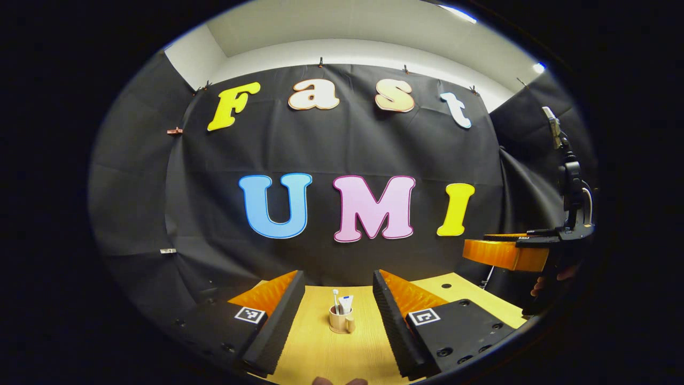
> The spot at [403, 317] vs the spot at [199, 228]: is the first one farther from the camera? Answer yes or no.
no
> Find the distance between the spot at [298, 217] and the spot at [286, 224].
3 inches
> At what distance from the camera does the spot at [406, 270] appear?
31 inches
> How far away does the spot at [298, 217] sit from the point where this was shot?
28 inches
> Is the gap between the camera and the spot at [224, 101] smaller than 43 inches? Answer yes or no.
yes
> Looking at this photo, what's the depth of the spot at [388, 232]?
29 inches
